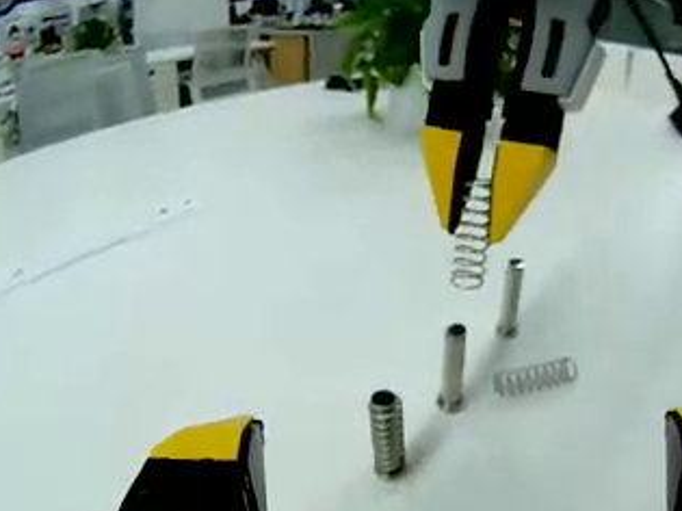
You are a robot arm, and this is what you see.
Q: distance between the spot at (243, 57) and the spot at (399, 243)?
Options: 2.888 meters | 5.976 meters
2.888 meters
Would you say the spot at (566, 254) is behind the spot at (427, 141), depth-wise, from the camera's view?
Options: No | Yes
Yes
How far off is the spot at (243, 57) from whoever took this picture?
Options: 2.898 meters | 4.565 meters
2.898 meters
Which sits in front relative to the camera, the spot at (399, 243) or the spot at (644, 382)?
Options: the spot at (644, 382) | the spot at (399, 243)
the spot at (644, 382)
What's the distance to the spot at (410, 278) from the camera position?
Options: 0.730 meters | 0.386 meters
0.386 meters
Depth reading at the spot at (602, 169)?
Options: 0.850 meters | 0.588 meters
0.588 meters
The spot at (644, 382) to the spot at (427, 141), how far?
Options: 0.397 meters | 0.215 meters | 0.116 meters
0.215 meters
